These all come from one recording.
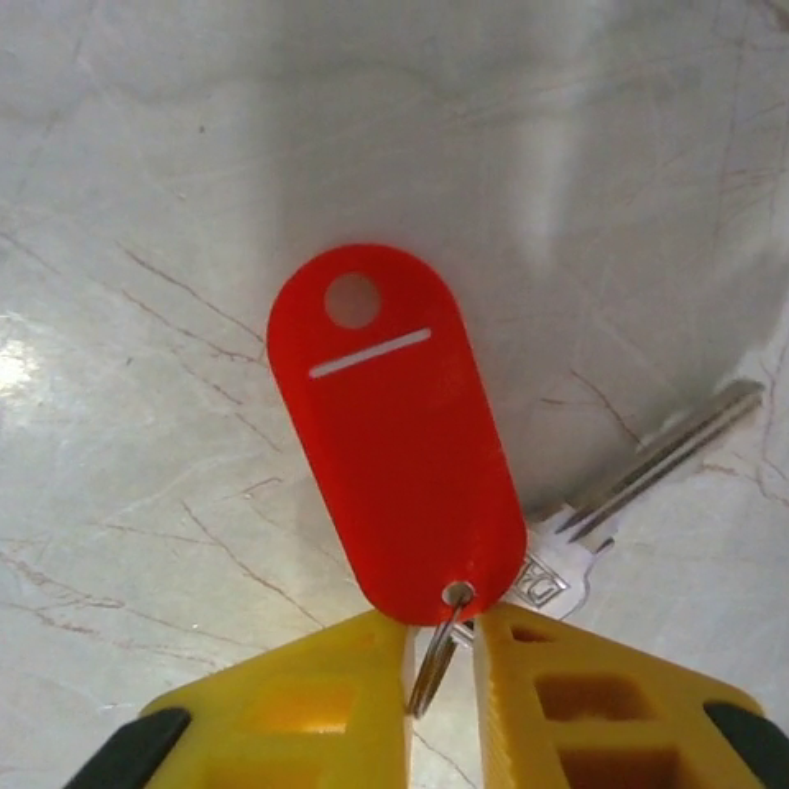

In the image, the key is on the right.
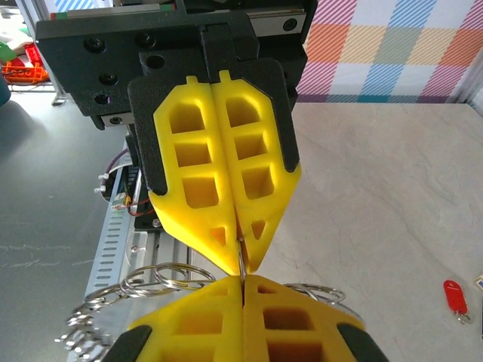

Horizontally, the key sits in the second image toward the right.
